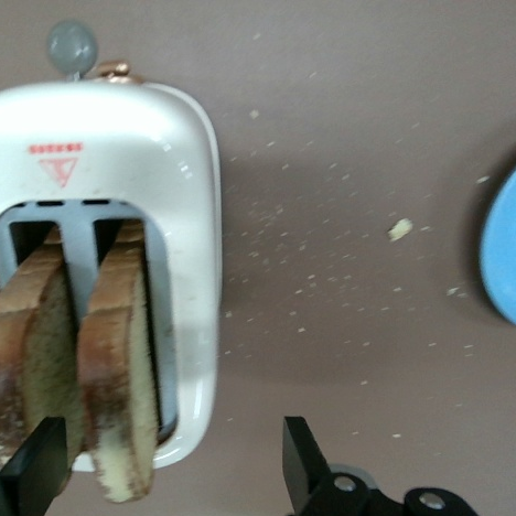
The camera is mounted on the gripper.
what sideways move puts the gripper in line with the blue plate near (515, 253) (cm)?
27.7 cm right

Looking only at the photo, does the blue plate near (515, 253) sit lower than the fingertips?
no

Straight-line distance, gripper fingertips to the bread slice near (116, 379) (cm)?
~3.1 cm

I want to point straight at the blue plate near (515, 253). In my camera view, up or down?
up

